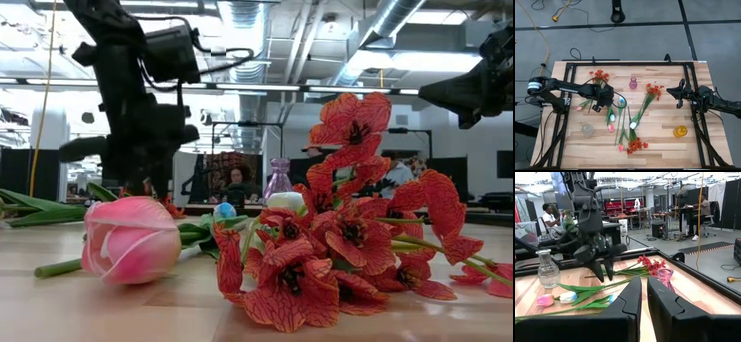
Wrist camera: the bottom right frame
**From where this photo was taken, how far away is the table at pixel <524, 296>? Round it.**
51 cm

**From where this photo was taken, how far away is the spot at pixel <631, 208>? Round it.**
575 cm

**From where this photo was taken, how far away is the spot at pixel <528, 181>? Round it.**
462 cm

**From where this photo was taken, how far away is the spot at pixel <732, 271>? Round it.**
252 cm

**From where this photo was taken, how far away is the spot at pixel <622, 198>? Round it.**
547 cm

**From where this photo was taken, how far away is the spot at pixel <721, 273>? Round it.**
250 cm

